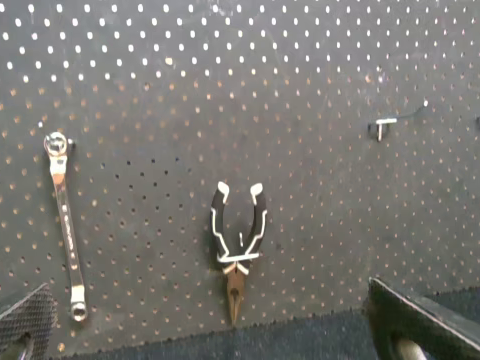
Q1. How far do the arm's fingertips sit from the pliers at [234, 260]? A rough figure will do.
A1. 25cm.

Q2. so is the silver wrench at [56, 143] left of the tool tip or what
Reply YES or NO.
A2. YES.

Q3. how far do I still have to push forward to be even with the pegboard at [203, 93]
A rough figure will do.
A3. 28cm.

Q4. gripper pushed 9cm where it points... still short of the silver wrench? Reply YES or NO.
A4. YES.

